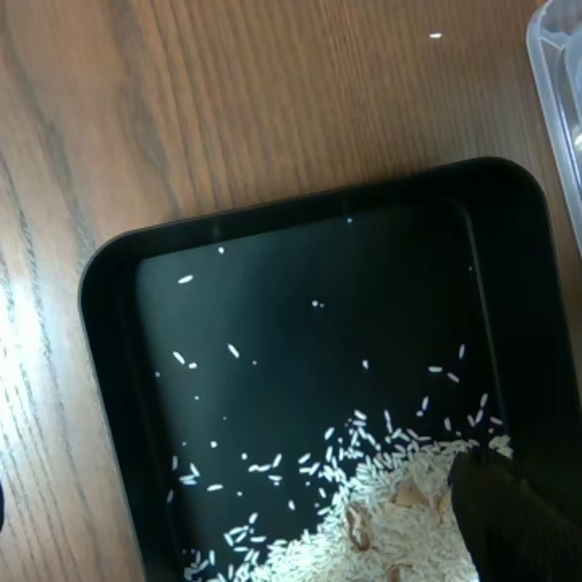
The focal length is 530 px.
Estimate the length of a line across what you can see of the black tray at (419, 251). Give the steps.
Real size ≈ 19.0 cm
Opposite edges: (106, 409), (565, 325)
Size in the image = √((565 - 106)² + (409 - 325)²) = 467 px
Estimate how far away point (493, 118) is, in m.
0.25
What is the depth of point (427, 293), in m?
0.25
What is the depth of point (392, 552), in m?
0.25
